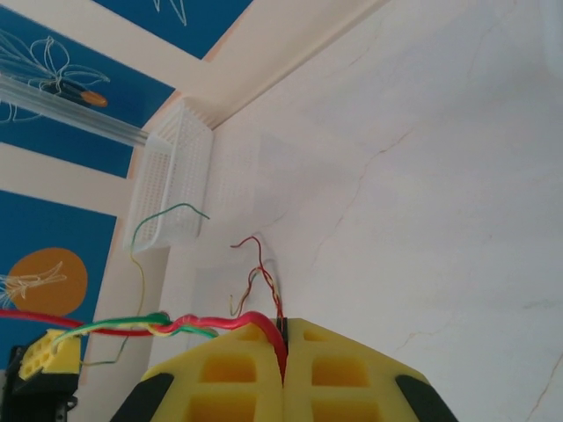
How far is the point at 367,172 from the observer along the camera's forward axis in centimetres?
42.9

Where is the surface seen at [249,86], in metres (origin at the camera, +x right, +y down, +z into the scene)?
(-0.065, -0.267, 0.739)

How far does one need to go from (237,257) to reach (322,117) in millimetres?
281

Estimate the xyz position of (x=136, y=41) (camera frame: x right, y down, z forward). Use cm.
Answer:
(-26.8, -31.8, 64.3)

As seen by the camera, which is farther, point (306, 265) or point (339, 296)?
point (306, 265)

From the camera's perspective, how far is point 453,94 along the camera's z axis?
36.1 cm

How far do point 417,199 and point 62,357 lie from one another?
0.41 meters

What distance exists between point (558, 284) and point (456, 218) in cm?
9.5

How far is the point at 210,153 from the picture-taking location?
83.4 centimetres

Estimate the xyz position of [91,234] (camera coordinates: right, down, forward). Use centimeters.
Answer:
(-47.6, 5.9, 86.6)

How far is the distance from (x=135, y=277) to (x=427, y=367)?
0.79 m

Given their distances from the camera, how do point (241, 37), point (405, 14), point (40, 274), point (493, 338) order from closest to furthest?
point (493, 338)
point (405, 14)
point (241, 37)
point (40, 274)

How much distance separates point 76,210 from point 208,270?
1.351 ft

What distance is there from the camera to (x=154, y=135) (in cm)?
94.6

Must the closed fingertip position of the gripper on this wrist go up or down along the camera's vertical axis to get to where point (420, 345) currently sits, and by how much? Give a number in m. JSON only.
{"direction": "down", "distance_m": 0.092}

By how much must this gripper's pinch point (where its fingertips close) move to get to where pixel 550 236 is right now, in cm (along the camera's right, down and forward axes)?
(20.7, -1.4, 17.0)

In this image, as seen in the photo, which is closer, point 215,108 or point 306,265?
point 306,265

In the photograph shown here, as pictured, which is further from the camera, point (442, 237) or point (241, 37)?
point (241, 37)

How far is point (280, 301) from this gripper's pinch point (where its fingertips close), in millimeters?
414

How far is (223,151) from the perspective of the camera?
79.2 cm

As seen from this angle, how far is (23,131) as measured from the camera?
817 millimetres

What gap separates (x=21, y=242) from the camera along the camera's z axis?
0.78 m

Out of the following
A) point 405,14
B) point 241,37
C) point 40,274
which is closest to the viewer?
point 405,14

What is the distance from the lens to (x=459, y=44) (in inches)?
14.57

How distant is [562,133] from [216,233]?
57.3cm

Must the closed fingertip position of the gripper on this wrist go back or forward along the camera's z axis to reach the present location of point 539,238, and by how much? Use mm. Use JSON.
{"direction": "forward", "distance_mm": 175}

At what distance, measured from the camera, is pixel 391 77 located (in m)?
0.44
